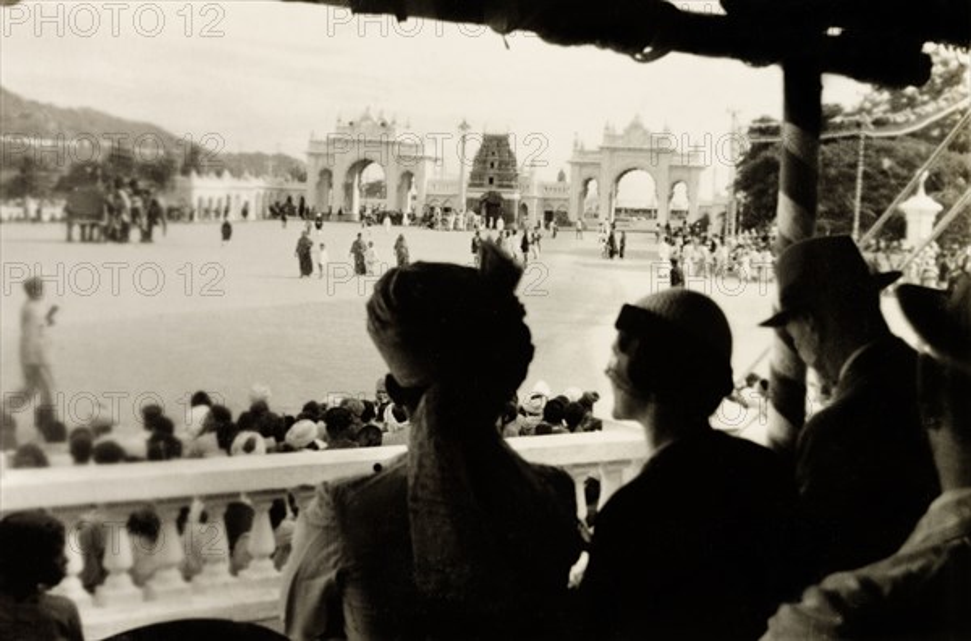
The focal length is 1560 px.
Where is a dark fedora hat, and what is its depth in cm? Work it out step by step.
Pixel: (822, 275)
Opposite edges: (779, 288), (900, 272)
Apparent size = sqrt((900 - 779)^2 + (288 - 272)^2) = 122 px
Real size: about 29.3 cm
Depth = focal length * real size / apparent size = 1560 * 29.3 / 122 = 374.7 cm
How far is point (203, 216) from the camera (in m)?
3.505
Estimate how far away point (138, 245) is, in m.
3.357
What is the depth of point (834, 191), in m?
5.404
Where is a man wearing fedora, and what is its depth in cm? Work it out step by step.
Pixel: (863, 408)
Opposite edges: (831, 237), (869, 560)
Apparent size = sqrt((869 - 831)^2 + (560 - 237)^2) = 325 px
Real size: about 74.5 cm
Depth = focal length * real size / apparent size = 1560 * 74.5 / 325 = 357.6 cm
